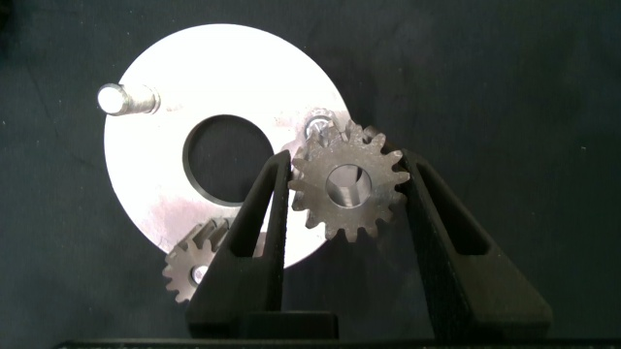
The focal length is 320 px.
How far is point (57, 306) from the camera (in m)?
0.206
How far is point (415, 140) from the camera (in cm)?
16.7
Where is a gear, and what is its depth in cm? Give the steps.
Pixel: (331, 164)
Edge pixels: (313, 227), (382, 134)
Apparent size = √((382 − 313)² + (227 − 134)²) = 116 px
Actual size ≈ 3.9 cm
Distance from the camera = focal length × actual size / apparent size = 320 × 3.9 / 116 = 10.8 cm
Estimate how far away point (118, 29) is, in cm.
16.1
